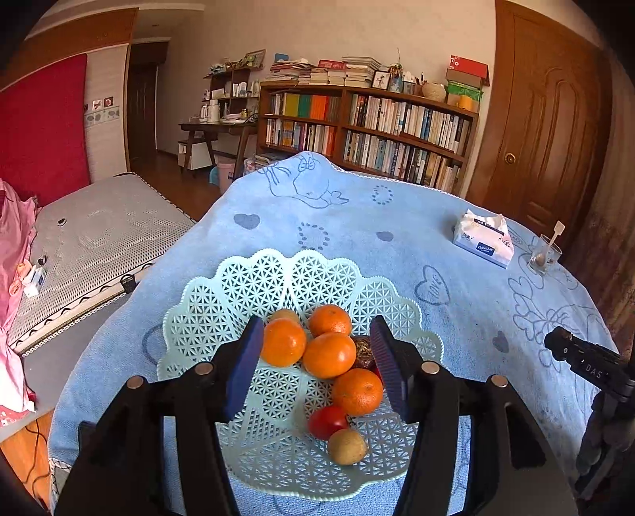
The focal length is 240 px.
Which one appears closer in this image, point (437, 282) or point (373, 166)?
point (437, 282)

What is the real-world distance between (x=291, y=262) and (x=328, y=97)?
1.653 metres

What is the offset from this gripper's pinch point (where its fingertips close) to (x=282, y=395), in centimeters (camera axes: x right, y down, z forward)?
(-2.5, 7.2, 4.0)

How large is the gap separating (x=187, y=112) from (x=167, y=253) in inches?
152.97

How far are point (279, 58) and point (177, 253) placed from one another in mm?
2079

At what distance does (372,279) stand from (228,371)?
18.9 centimetres

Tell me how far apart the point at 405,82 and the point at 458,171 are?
0.608m

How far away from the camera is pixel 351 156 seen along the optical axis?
1511 mm

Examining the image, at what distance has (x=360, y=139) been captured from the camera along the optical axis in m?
1.421

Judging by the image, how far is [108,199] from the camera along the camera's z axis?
1.190 m

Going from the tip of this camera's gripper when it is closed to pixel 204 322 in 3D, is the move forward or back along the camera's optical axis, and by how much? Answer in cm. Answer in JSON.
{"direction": "forward", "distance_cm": 4.8}

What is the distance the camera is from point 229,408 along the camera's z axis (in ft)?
0.206

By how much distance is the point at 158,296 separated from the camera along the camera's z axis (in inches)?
7.44

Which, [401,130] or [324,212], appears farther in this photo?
[401,130]

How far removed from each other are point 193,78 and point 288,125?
2.381 meters

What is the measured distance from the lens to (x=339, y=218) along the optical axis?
419 millimetres

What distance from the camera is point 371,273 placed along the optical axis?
1.038 feet

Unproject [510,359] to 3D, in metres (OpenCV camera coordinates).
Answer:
(0.244, 0.125, 0.214)

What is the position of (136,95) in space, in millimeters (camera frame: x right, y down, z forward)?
(-3667, -3376, 3116)

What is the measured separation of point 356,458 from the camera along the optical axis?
0.361 feet

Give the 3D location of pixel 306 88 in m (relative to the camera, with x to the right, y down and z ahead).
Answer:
(-0.058, -1.207, 1.409)

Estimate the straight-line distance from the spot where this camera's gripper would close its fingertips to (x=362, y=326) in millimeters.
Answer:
118

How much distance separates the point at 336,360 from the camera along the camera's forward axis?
17.1 cm

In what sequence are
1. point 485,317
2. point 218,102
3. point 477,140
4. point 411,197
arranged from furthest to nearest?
point 218,102 > point 477,140 > point 411,197 > point 485,317

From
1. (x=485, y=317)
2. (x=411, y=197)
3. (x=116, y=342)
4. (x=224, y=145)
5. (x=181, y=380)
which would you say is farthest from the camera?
(x=224, y=145)

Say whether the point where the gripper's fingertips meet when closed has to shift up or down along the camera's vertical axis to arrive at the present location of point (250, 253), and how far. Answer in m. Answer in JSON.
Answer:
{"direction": "up", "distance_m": 0.042}

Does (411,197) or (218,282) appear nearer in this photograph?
(218,282)
